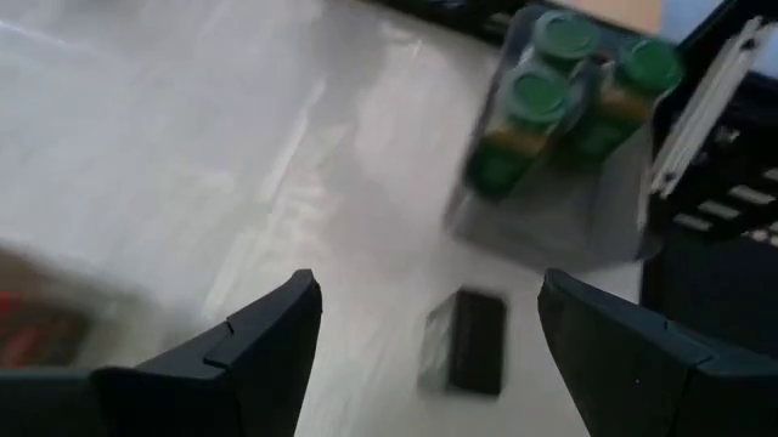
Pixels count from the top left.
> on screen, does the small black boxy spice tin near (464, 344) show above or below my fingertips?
Below.
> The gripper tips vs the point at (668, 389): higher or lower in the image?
Higher.
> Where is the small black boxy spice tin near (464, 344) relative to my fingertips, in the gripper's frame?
Right 2.8 cm, down 7.7 cm, forward 7.8 cm.
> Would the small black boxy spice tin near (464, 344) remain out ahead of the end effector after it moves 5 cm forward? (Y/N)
Y.
